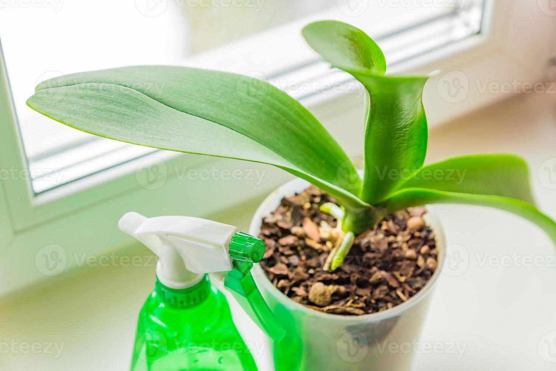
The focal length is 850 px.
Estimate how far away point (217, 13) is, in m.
0.673
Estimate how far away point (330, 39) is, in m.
0.457
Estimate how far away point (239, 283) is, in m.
0.519
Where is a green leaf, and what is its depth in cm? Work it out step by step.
Pixel: (202, 118)
Edge pixels: (38, 85), (350, 160)
Size in pixels = √((350 − 38)² + (160 − 85)²) = 321 px
True size ≈ 18.7 cm
Depth = focal length × true size / size in pixels = 850 × 18.7 / 321 = 49.5 cm
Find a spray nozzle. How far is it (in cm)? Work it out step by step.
Pixel: (205, 257)
Edge pixels: (126, 213), (283, 330)
Size in pixels = √((283 − 126)² + (330 − 213)²) = 196 px
True size ≈ 11.2 cm
Depth = focal length × true size / size in pixels = 850 × 11.2 / 196 = 48.6 cm
